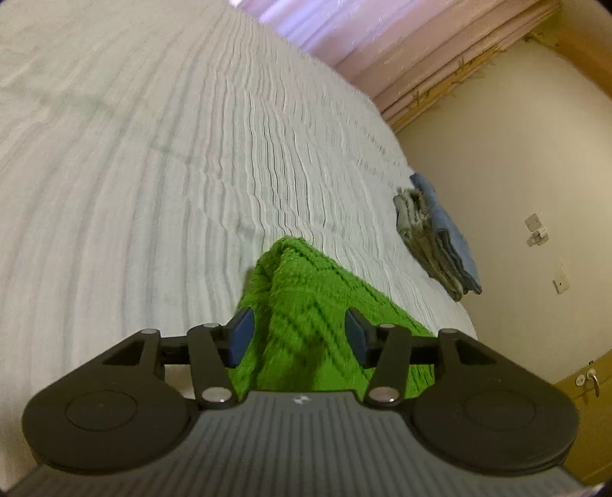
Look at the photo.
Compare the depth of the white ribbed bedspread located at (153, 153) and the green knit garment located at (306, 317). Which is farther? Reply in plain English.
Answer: For the white ribbed bedspread located at (153, 153) versus the green knit garment located at (306, 317), the deeper object is the white ribbed bedspread.
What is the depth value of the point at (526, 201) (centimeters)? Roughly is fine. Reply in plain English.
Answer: The camera is separated from the point at (526, 201) by 129 cm.
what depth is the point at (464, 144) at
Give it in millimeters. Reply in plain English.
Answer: The distance from the camera to the point at (464, 144) is 1714 mm.
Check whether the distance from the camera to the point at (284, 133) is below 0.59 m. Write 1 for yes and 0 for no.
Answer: 1
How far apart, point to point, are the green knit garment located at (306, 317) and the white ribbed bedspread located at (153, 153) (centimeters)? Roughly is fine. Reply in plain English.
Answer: The actual distance between the green knit garment located at (306, 317) and the white ribbed bedspread located at (153, 153) is close to 20 cm.
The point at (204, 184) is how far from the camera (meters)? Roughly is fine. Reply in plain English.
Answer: The point at (204, 184) sits 0.26 m from the camera.
